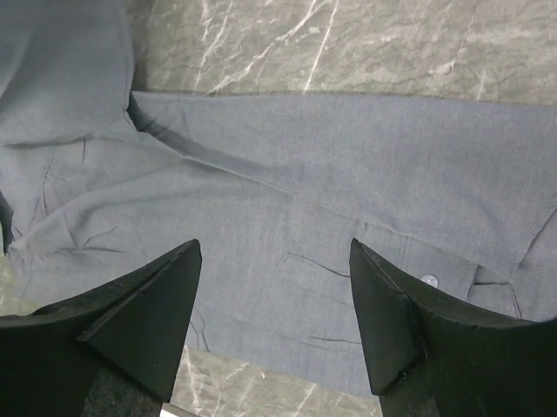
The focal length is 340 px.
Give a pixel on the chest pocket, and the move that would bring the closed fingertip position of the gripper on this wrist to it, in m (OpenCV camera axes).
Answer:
(313, 274), offset (0.030, 0.040, 0.146)

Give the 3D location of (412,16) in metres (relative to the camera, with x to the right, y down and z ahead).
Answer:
(0.092, -0.138, 0.246)

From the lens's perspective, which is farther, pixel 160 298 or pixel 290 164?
pixel 290 164

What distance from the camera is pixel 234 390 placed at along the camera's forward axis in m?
0.34

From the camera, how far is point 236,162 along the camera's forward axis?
309mm

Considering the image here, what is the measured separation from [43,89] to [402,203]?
0.39 meters

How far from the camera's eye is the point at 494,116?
8.98 inches

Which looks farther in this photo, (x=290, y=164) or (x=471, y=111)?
(x=290, y=164)

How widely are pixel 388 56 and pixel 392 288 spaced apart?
0.22 meters

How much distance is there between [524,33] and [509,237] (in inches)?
5.32

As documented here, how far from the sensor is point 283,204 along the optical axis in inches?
11.81

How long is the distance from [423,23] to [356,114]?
78mm

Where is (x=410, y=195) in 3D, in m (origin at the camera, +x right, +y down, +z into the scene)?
(0.093, -0.009, 0.255)

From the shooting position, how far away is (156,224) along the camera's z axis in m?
0.36

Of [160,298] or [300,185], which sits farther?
[300,185]

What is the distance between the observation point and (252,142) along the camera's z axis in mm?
302

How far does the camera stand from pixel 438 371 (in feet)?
0.21

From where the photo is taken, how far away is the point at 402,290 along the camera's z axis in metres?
0.09
